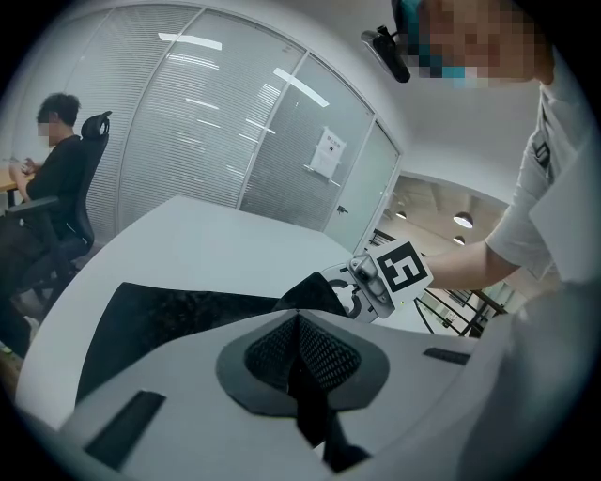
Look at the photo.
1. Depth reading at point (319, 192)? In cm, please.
Approx. 152 cm.
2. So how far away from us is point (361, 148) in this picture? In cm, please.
Approx. 149 cm.
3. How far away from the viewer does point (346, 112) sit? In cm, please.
Approx. 121 cm.
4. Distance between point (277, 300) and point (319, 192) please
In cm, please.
Approx. 144 cm.
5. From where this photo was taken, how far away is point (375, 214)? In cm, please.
Approx. 212 cm.
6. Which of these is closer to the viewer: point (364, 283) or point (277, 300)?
Point (364, 283).
